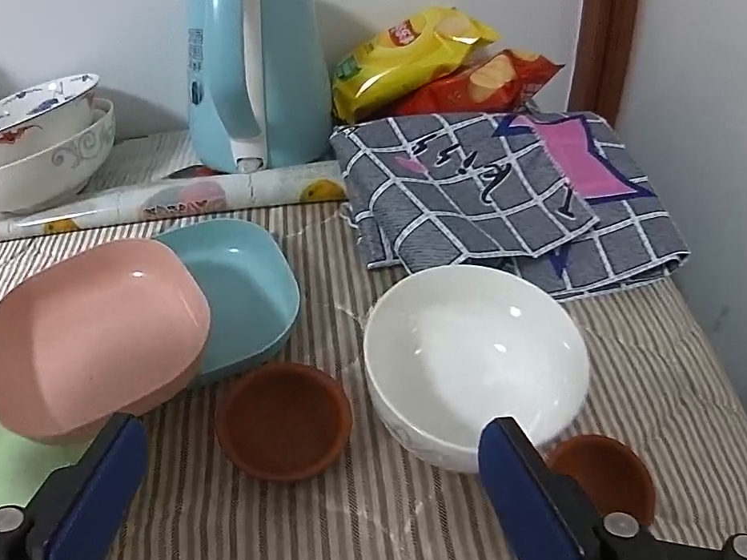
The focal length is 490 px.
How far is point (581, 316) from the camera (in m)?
0.326
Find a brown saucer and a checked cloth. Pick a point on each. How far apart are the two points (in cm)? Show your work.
Brown saucer: at (284, 421), depth ≈ 27.4 cm
Checked cloth: at (503, 193), depth ≈ 36.9 cm
Offset across the image ≈ 22.7 cm
Depth offset = 36.9 − 27.4 = 9.5 cm
Straight-line distance = √(offset across the image² + depth offset²) = √(22.7² + 9.5²) = 24.6 cm
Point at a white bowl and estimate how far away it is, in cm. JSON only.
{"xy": [475, 361], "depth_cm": 28.1}
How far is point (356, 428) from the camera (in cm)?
28.0
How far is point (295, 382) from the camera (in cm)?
27.6
